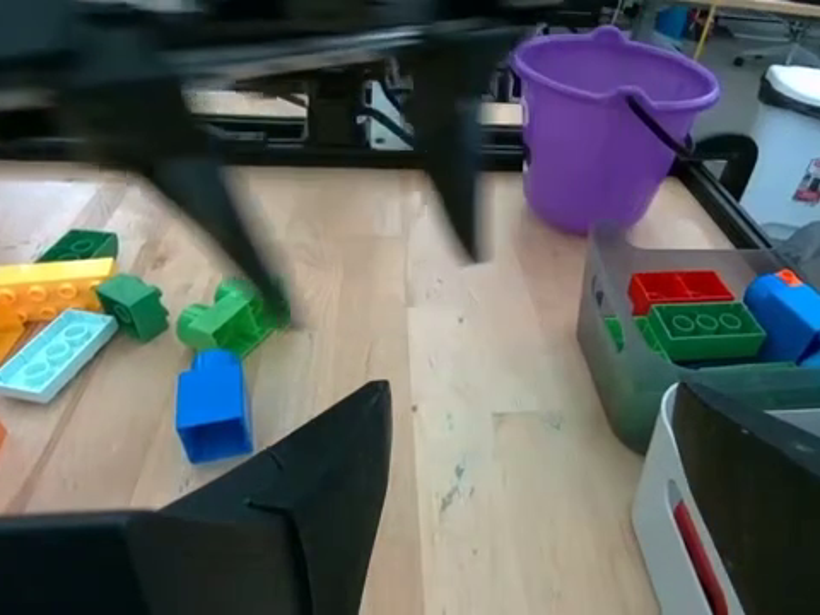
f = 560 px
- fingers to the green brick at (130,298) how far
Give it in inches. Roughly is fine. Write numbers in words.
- Thirteen inches.
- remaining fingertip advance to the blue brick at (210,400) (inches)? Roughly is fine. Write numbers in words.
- Six inches.
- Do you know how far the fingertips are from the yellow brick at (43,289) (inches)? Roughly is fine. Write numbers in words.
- Fourteen inches.
